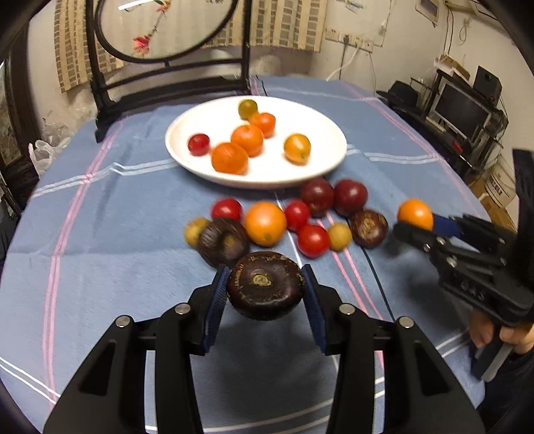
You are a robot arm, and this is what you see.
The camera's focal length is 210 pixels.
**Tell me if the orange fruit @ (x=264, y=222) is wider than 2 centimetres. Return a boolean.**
True

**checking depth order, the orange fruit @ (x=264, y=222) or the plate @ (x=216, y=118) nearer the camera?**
The orange fruit sits closer.

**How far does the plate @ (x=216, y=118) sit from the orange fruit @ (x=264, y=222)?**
About 9.9 inches, straight-line.

